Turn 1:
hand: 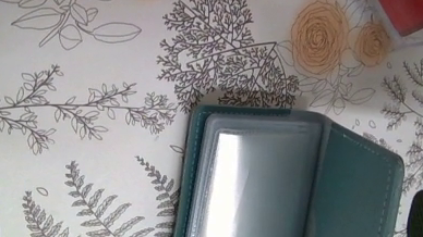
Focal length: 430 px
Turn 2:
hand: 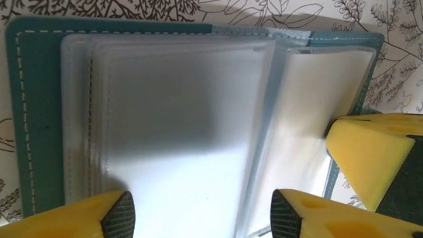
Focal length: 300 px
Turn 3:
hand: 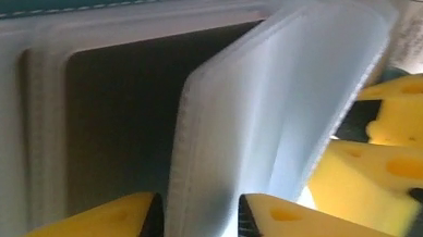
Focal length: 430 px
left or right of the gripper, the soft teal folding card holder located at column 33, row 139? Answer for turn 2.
That's left.

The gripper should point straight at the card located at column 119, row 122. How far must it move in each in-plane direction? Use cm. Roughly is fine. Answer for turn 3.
Jog 2 centimetres to the left and 2 centimetres up.

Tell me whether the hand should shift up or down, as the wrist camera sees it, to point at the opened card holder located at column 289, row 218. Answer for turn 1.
It has to go down to point at the opened card holder located at column 289, row 218.

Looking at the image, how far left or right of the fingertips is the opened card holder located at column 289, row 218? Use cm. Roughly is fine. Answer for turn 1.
Should be 5 centimetres to the right.

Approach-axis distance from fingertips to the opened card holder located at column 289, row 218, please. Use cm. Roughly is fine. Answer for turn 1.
The opened card holder located at column 289, row 218 is 9 centimetres ahead.

